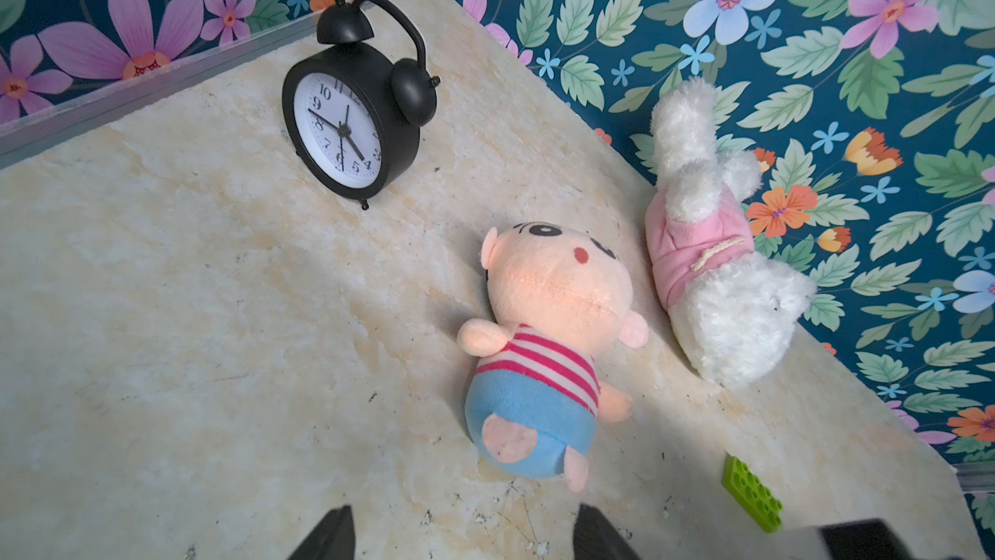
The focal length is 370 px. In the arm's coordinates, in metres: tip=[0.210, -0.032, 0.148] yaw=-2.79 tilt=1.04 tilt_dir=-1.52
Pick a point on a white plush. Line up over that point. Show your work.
White plush: pixel (737, 307)
Spot straight below the gripper: (354, 530)
Gap right in the image ≈ 0.293 m
Gap up in the image ≈ 0.163 m
Image right, in the arm's axes = (cos(yaw), sin(yaw)) = (cos(-2.79), sin(-2.79)) = (-0.939, -0.344)
Image up, in the arm's axes = (-sin(yaw), cos(yaw)) = (0.344, -0.939)
Move = gap right × image right + gap up × image up = 0.293 × (-0.939, -0.344) + 0.163 × (0.344, -0.939) = (-0.219, -0.254) m
Target = tip + move = (0.210, -0.032) + (-0.219, -0.254) = (-0.009, -0.286) m
Length of the move = √((-0.219)² + (-0.254)²) = 0.335 m
Lined up to begin with (within 0.02 m)? 0.335 ≥ 0.02, so no
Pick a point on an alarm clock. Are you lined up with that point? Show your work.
Alarm clock: pixel (357, 101)
Spot straight below the gripper: (354, 530)
Gap right in the image ≈ -0.047 m
Gap up in the image ≈ 0.223 m
Image right, in the arm's axes = (cos(yaw), sin(yaw)) = (cos(-2.79), sin(-2.79)) = (-0.939, -0.344)
Image up, in the arm's axes = (-sin(yaw), cos(yaw)) = (0.344, -0.939)
Move = gap right × image right + gap up × image up = -0.047 × (-0.939, -0.344) + 0.223 × (0.344, -0.939) = (0.121, -0.193) m
Target = tip + move = (0.210, -0.032) + (0.121, -0.193) = (0.331, -0.225) m
Length of the move = √(0.121² + (-0.193)²) = 0.228 m
Lined up (within 0.02 m)? 0.228 ≥ 0.02, so no
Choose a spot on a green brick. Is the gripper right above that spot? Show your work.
Green brick: pixel (752, 494)
Spot straight below the gripper: (354, 530)
Gap right in the image ≈ 0.365 m
Gap up in the image ≈ 0.029 m
Image right, in the arm's axes = (cos(yaw), sin(yaw)) = (cos(-2.79), sin(-2.79)) = (-0.939, -0.344)
Image up, in the arm's axes = (-sin(yaw), cos(yaw)) = (0.344, -0.939)
Move = gap right × image right + gap up × image up = 0.365 × (-0.939, -0.344) + 0.029 × (0.344, -0.939) = (-0.333, -0.153) m
Target = tip + move = (0.210, -0.032) + (-0.333, -0.153) = (-0.123, -0.185) m
Length of the move = √((-0.333)² + (-0.153)²) = 0.366 m
Lined up (within 0.02 m)? 0.366 ≥ 0.02, so no
